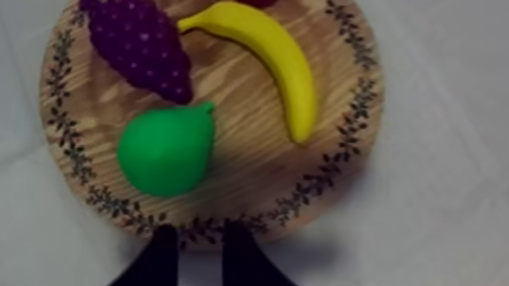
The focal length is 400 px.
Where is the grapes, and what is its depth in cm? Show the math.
Pixel: (139, 43)
Edges: (114, 70), (167, 17)
Apparent span = sqrt((167 - 114)^2 + (70 - 17)^2) = 75 px
True span: about 6.0 cm
Distance from the camera = focal length * true span / apparent span = 400 * 6.0 / 75 = 32.0 cm
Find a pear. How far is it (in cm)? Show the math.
Pixel: (165, 149)
Edges: (117, 159), (213, 145)
Apparent span = sqrt((213 - 117)^2 + (159 - 145)^2) = 97 px
True span: about 7.0 cm
Distance from the camera = focal length * true span / apparent span = 400 * 7.0 / 97 = 28.9 cm
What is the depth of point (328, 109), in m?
0.32
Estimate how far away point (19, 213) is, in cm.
31.9
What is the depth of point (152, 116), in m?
0.28
